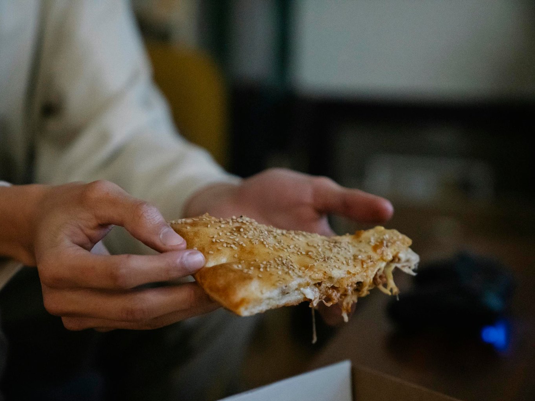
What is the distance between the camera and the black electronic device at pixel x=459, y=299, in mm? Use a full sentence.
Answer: The black electronic device at pixel x=459, y=299 is at a depth of 595 millimetres.
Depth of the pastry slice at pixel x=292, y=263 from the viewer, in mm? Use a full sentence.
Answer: From the lens, the pastry slice at pixel x=292, y=263 is about 450 millimetres away.
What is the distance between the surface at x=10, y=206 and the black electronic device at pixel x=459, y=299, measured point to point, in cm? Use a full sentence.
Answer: As the crow flies, the surface at x=10, y=206 to the black electronic device at pixel x=459, y=299 is 35 centimetres.
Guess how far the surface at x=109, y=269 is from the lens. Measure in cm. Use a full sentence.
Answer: The surface at x=109, y=269 is at a depth of 41 centimetres.
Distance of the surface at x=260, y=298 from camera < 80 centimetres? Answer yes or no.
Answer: yes
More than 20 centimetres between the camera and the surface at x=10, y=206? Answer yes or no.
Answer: yes
